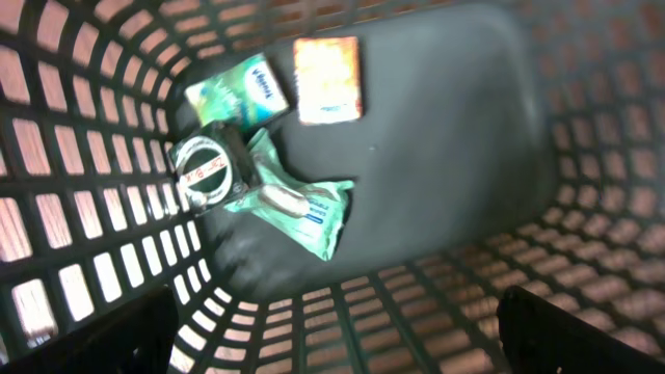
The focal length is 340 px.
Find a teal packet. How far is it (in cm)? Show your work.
Pixel: (236, 98)
Edge pixels: (198, 118), (275, 81)
Apparent span = sqrt((275 - 198)^2 + (118 - 81)^2) = 85 px
True span: about 7.5 cm
Distance = focal length * true span / apparent span = 340 * 7.5 / 85 = 30.0 cm
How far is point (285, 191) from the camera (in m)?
0.287
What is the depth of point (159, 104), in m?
0.282
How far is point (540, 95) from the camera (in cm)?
33.6
